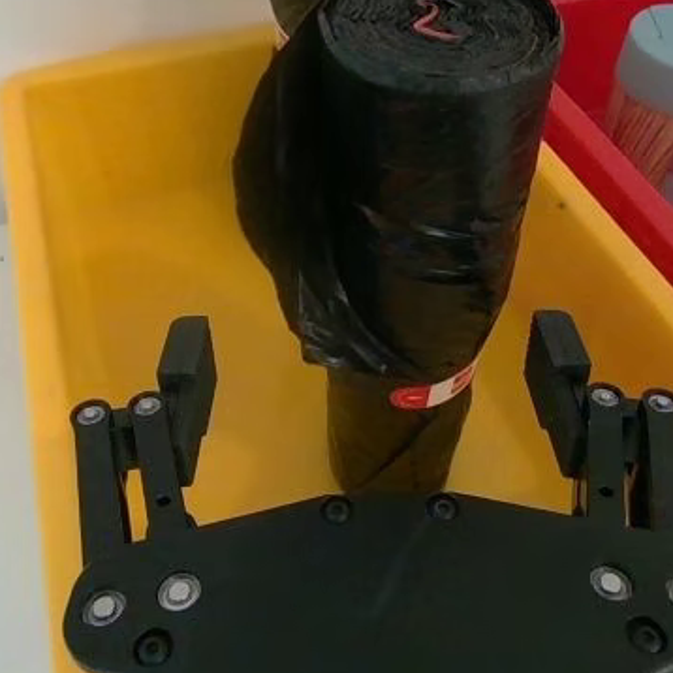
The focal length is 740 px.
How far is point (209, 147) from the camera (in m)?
0.324
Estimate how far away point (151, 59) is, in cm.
29.0
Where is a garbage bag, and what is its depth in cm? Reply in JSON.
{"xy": [406, 187], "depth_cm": 13.0}
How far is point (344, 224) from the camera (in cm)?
14.3
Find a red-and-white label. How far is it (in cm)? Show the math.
Position in the image: (433, 391)
Endpoints: (395, 405), (471, 378)
Apparent size = √((471 − 395)² + (405 − 378)²) = 81 px
Physical size ≈ 2.0 cm
Depth = focal length × physical size ÷ apparent size = 740 × 2.0 ÷ 81 = 18.3 cm
